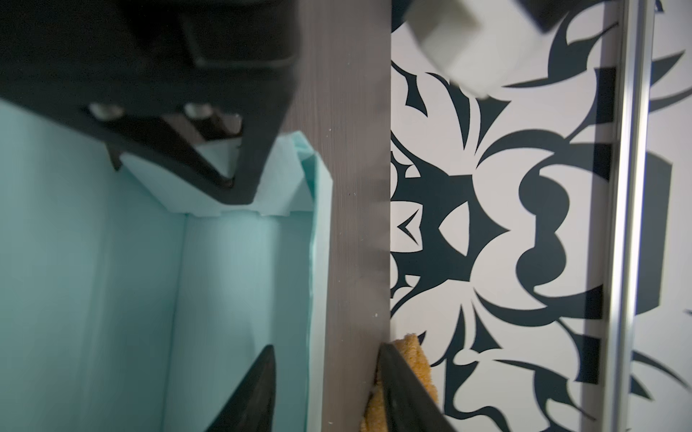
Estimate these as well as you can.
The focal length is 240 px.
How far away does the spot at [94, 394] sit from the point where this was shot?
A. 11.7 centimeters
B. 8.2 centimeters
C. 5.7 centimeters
A.
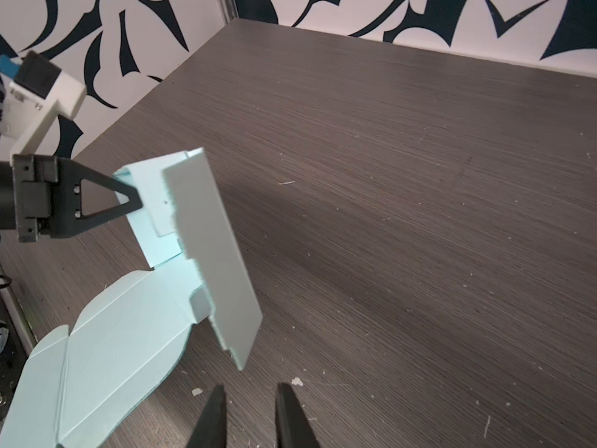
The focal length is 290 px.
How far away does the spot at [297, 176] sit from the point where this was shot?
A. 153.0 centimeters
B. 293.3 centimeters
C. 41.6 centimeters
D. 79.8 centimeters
C.
